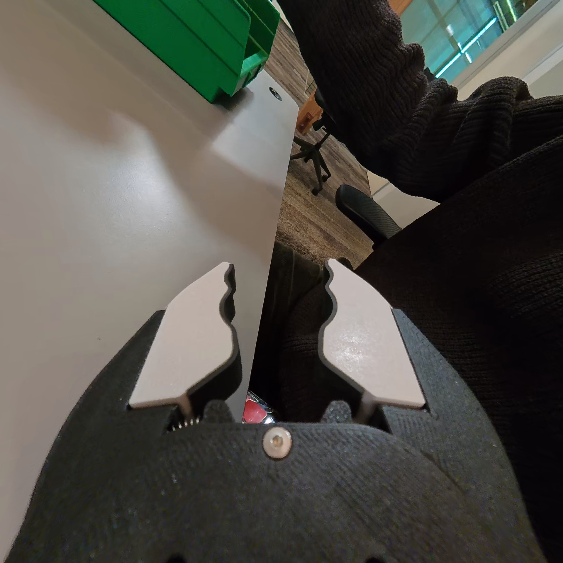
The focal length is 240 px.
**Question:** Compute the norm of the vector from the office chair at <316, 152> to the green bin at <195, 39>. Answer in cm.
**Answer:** Straight line: 205.5 cm.

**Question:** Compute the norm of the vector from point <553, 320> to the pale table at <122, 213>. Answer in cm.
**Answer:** Straight line: 29.6 cm.

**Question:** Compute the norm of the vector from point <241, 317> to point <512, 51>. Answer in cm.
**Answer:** Straight line: 416.2 cm.

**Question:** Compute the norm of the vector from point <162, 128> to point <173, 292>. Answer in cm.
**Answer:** Straight line: 18.1 cm.

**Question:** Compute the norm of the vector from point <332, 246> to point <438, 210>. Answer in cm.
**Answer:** Straight line: 165.4 cm.

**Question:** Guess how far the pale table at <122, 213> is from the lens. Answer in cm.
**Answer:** Around 16.9 cm.

